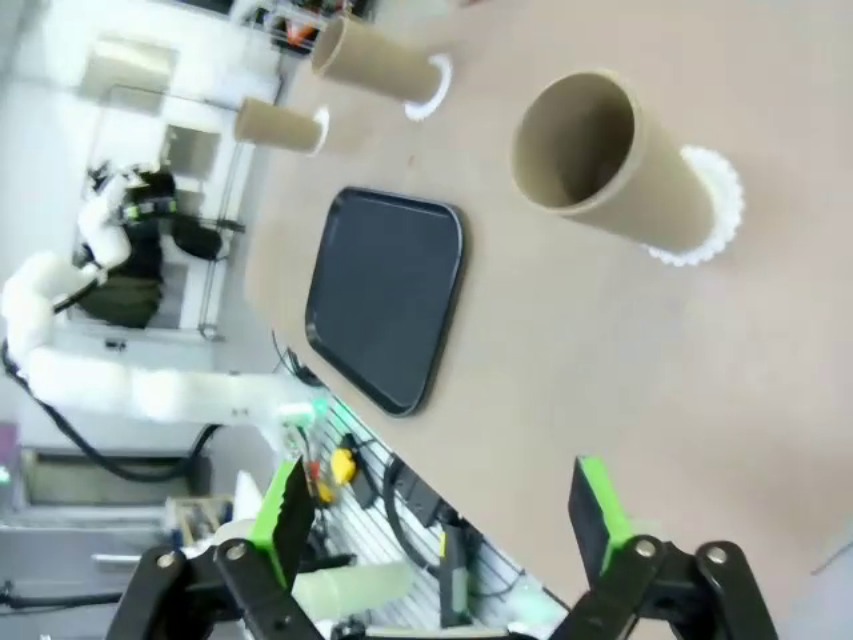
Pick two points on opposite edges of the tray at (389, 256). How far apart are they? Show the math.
Physical span ≈ 26.4 cm
Edges: (360, 390), (405, 196)
Apparent span = sqrt((405 - 360)^2 + (390 - 196)^2) = 199 px
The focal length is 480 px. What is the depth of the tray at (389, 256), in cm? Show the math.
Depth = focal length * physical span / apparent span = 480 * 26.4 / 199 = 63.7 cm
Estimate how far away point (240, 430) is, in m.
3.638
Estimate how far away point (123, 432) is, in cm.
372.8
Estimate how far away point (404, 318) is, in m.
0.599
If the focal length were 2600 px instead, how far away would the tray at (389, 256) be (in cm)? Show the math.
Depth = focal length * physical span / apparent span = 2600 * 26.4 / 199 = 344.9 cm
